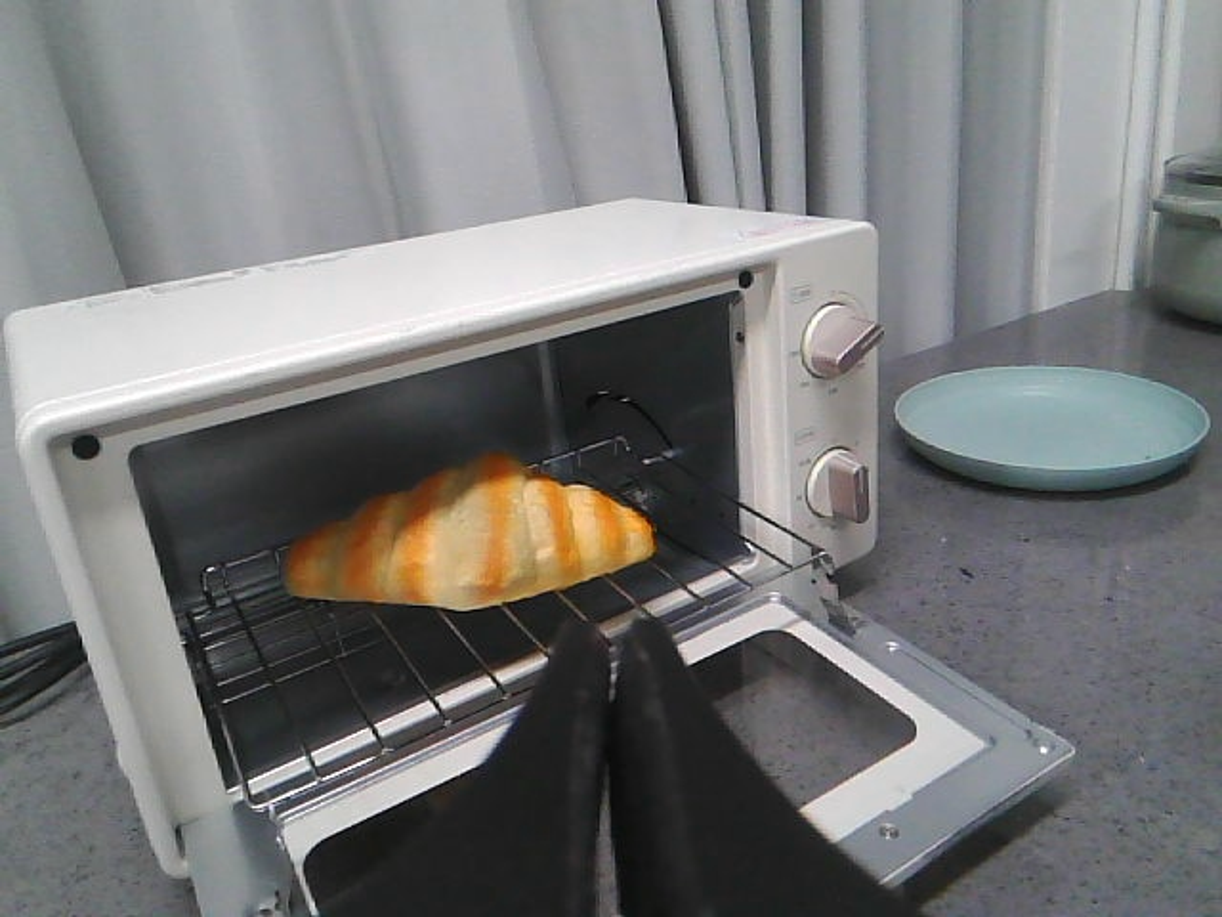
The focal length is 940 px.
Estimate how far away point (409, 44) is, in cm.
61.0
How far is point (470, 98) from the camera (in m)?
0.624
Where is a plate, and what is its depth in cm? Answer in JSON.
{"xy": [1037, 428], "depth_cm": 67.7}
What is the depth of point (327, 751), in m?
0.374
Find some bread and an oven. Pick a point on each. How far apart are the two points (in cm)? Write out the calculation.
Bread: pixel (485, 533), depth ≈ 37.7 cm
Oven: pixel (673, 358), depth ≈ 49.9 cm
Offset in the image plane ≈ 11.4 cm
Depth offset = 49.9 − 37.7 = 12.2 cm
Total distance = √(offset in the image plane² + depth offset²) = √(11.4² + 12.2²) = 16.7 cm
